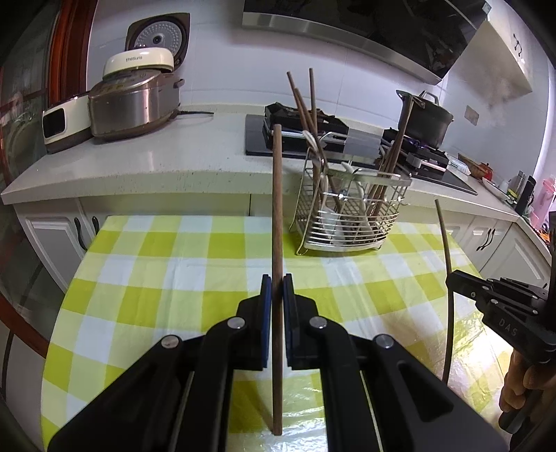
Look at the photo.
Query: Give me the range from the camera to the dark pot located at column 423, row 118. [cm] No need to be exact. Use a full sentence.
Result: In this image, the depth of the dark pot located at column 423, row 118 is roughly 52 cm.
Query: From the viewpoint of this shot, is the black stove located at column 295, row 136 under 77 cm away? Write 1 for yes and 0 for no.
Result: 1
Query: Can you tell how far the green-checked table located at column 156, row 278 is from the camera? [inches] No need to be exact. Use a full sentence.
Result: In this image, the depth of the green-checked table located at column 156, row 278 is roughly 10 in.
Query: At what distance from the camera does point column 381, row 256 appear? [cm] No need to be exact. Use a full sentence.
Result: The depth of point column 381, row 256 is 35 cm.
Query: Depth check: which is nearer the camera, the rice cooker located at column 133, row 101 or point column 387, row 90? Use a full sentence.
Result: Between the rice cooker located at column 133, row 101 and point column 387, row 90, the one closer to the camera is the rice cooker located at column 133, row 101.
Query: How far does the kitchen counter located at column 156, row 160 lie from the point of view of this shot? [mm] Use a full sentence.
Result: The range from the camera to the kitchen counter located at column 156, row 160 is 327 mm.
